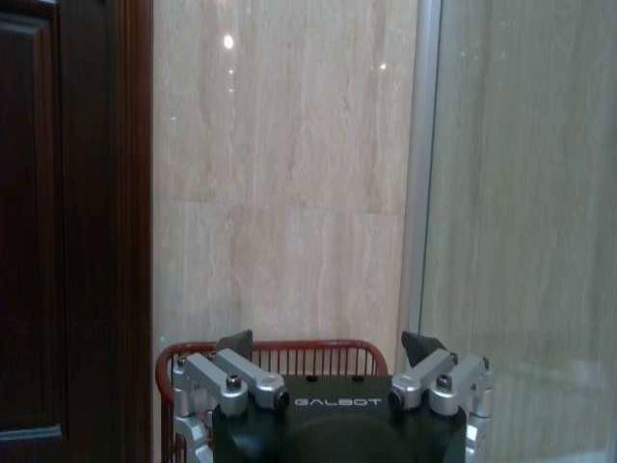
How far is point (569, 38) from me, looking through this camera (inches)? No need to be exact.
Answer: 27 inches
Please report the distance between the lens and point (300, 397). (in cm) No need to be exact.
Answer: 13 centimeters
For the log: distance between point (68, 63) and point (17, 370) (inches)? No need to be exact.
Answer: 18 inches
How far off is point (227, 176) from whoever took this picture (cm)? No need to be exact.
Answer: 57 centimeters
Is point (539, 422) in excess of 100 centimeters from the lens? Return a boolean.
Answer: False
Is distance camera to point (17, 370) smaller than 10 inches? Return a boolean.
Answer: False
